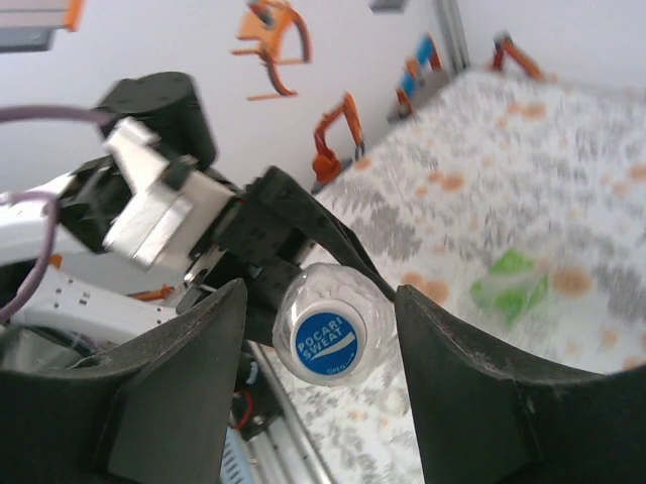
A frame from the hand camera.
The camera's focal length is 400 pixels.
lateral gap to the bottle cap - right 3 mm
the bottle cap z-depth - 152 mm
